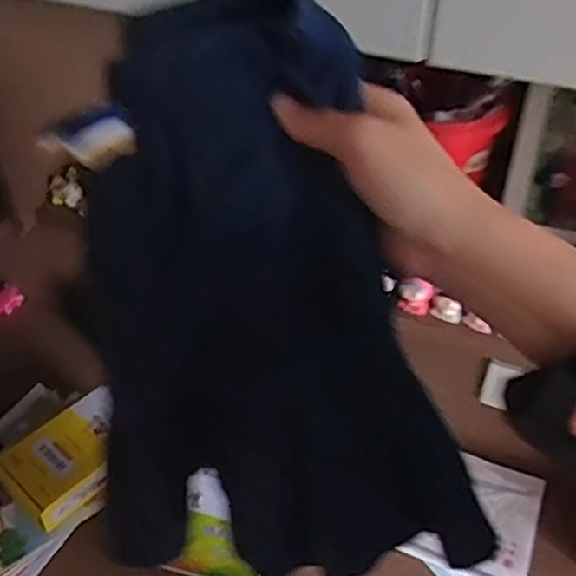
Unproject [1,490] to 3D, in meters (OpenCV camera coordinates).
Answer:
(-0.421, 0.297, 0.999)

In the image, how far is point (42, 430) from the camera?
1032 millimetres

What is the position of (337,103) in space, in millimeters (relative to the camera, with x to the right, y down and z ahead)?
(24, -88, 337)

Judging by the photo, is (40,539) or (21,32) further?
(40,539)

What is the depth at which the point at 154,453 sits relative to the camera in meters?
0.41

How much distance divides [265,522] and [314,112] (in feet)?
0.75

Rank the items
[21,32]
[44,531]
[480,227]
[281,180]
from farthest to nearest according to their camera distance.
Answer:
[44,531]
[21,32]
[281,180]
[480,227]

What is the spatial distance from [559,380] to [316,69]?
7.20 inches

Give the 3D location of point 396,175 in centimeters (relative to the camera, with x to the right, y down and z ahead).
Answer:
(4.9, -5.1, 31.6)

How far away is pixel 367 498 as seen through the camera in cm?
38.2

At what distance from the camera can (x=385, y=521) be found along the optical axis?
1.243ft

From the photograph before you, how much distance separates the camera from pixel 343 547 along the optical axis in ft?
1.26

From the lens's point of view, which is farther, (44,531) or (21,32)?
(44,531)

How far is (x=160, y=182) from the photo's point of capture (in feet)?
1.20

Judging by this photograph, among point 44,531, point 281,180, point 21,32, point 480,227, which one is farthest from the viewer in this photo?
point 44,531

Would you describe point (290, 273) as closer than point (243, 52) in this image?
No

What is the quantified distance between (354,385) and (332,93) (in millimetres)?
156

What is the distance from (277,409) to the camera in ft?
1.29

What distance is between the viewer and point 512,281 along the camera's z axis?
0.32 metres

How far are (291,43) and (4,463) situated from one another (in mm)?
868

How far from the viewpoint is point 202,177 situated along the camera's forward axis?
14.27 inches

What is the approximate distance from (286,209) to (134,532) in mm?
220
